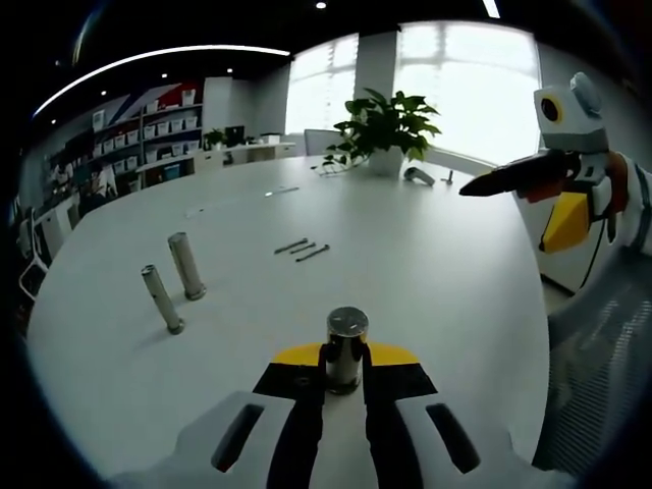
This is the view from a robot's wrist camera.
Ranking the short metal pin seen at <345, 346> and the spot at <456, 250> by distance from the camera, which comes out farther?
the spot at <456, 250>
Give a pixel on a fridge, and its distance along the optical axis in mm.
not in frame
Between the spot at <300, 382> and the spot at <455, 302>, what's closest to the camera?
the spot at <300, 382>
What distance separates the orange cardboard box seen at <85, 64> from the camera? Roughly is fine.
not in the image
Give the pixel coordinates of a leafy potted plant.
<385, 126>
